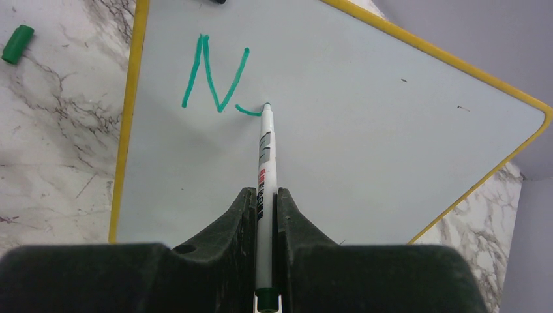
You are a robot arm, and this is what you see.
the depth at pixel [317, 165]? Reply in plain English.
The photo places pixel [317, 165] at a depth of 24.7 centimetres.
What is the distance between the camera and pixel [101, 79]? Reply in plain English.
The range from the camera to pixel [101, 79] is 31.8 centimetres.
the depth at pixel [460, 237]? Reply in plain English.
In this image, the depth of pixel [460, 237] is roughly 54.4 centimetres.
Which is nearer to us in this shot, pixel [1, 136] or pixel [274, 190]? Reply in plain English.
In this photo, of pixel [1, 136] and pixel [274, 190], the one closer to the camera is pixel [274, 190].
